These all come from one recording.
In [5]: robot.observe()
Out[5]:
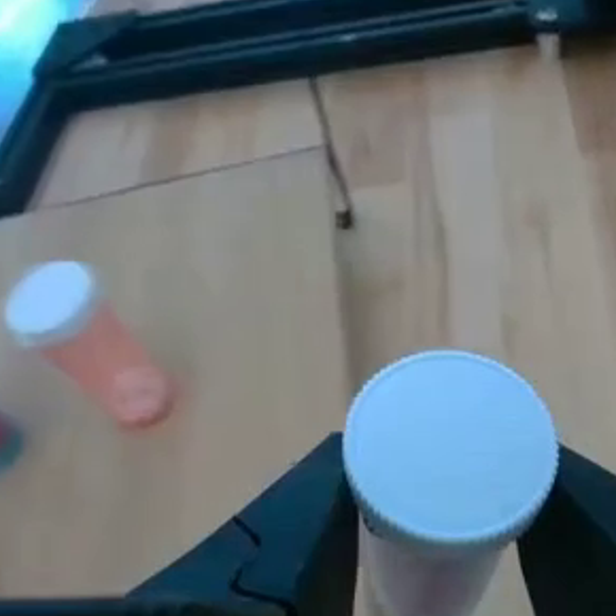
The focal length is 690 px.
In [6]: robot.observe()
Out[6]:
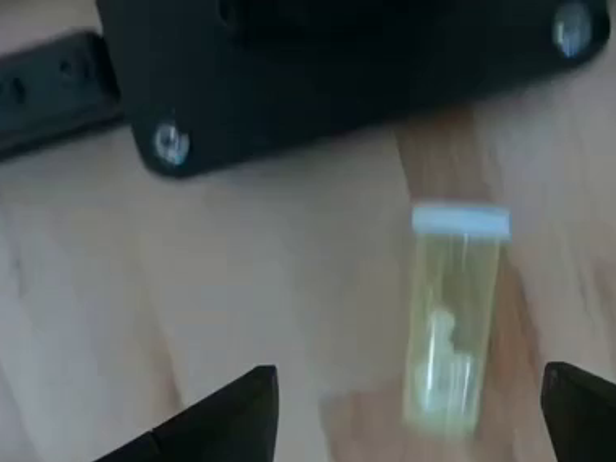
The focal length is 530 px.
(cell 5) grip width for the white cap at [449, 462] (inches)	1.0
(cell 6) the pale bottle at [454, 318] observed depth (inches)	6.4
